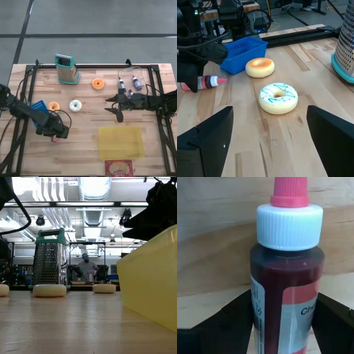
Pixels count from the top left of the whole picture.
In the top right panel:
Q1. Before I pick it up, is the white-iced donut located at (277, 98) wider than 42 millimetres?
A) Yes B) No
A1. A

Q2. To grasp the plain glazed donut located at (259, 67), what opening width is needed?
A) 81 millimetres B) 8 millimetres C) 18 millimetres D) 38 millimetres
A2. A

